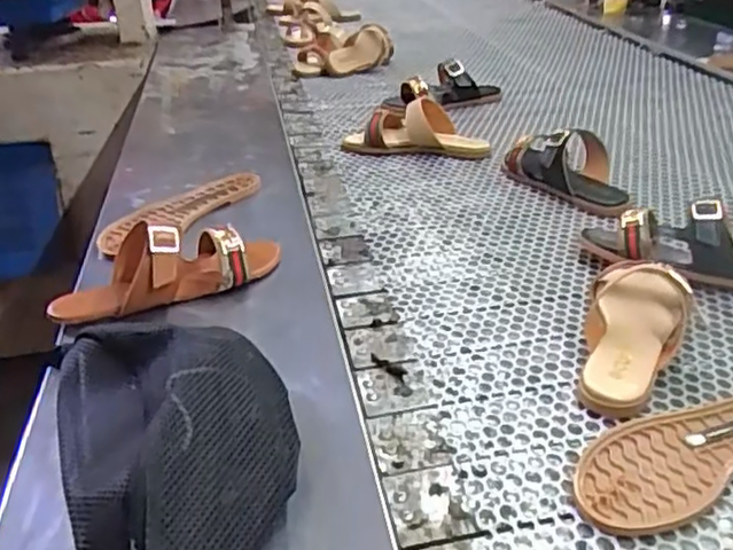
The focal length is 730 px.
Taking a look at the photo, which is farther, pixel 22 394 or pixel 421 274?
pixel 22 394

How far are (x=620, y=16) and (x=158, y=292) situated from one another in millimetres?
1645

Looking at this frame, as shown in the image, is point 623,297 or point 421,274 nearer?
point 623,297

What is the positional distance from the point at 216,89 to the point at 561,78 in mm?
701

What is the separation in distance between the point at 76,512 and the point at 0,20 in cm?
170.5

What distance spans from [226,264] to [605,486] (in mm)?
398

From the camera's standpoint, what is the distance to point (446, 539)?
0.494 m

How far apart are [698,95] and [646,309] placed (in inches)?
31.31

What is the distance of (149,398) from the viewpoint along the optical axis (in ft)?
1.749

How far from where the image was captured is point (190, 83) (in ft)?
5.050

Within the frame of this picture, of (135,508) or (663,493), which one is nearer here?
(135,508)

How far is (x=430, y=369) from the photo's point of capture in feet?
2.136

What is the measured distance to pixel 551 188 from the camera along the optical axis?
960mm

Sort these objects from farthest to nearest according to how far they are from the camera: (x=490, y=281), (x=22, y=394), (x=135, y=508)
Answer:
(x=22, y=394) > (x=490, y=281) > (x=135, y=508)

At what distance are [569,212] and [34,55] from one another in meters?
1.469

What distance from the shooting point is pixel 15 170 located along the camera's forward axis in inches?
67.58

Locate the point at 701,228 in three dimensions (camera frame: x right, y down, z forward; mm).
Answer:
(328, -45, 701)

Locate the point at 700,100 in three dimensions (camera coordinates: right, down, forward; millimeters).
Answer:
(600, -314, 1275)

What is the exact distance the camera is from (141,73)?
1.649m

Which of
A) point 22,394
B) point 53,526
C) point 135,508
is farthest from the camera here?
point 22,394

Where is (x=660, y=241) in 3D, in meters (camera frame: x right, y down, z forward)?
(0.307, -0.035, 0.753)

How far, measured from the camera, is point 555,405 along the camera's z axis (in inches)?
23.49

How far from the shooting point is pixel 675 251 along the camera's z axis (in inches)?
30.19
